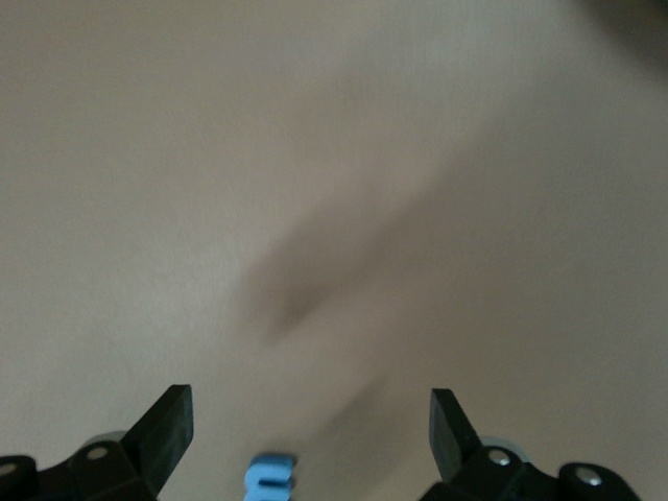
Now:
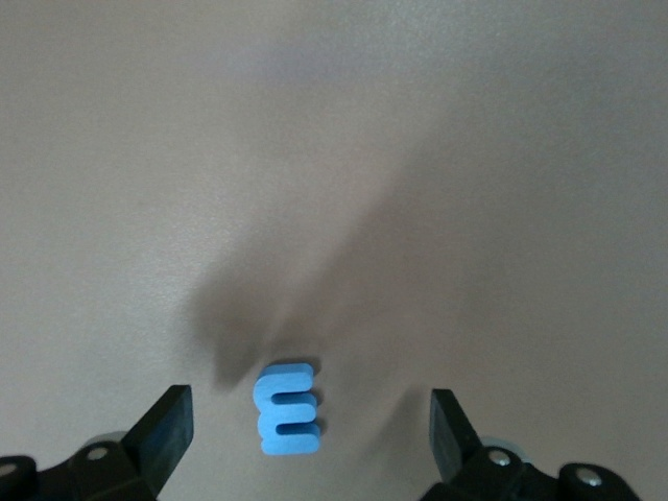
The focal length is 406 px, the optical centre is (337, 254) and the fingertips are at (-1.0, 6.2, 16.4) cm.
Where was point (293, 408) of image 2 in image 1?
[272, 491]
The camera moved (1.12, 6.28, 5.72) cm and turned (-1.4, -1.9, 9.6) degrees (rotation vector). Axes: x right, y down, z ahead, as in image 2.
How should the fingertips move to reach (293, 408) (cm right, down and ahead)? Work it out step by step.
In image 1: (272, 491)
Lens distortion: small
With the camera's turn undone = (272, 491) rotated by (1.4, 1.9, -9.6) degrees = (325, 483)
Parallax in y = 483 - 408 = 75 px
Pixels from centre = 483 - 254 = 229 px
Depth = (focal length * move down - pixels from centre * move ahead) / parallax = (406 * 6.28 - 229 * 5.72) / 75 = (2549.68 - 1309.88) / 75 = 1239.8 / 75 = 16.5 cm
Right of the camera = (x - centre x) * depth / focal length = (293 - 337) * 16.5 / 406 = -1.8 cm
Down from the camera = (y - centre y) * depth / focal length = (408 - 254) * 16.5 / 406 = 6.3 cm
Offset = (right, down, depth) - fingertips = (-1.8, 6.3, 16.5) - (-1.0, 6.2, 16.4) = (-0.8, 0.1, 0.1) cm
Would closing now pinch that exact spot? yes
